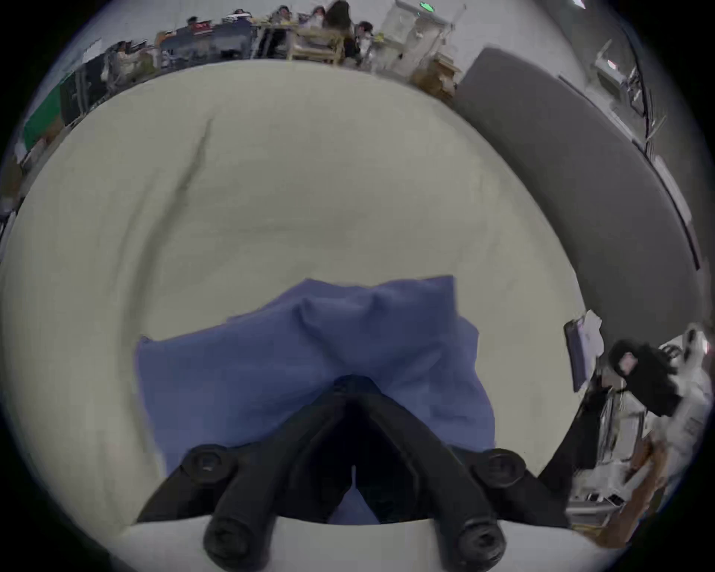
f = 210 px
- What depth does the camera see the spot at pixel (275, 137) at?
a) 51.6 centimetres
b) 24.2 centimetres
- b) 24.2 centimetres
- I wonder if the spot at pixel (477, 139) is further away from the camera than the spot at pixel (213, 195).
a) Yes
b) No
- a) Yes
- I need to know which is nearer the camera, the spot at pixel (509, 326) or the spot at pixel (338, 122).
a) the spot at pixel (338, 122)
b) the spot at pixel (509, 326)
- b) the spot at pixel (509, 326)
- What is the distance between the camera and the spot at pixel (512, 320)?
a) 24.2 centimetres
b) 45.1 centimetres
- a) 24.2 centimetres
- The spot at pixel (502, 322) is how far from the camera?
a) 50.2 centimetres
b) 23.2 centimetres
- b) 23.2 centimetres
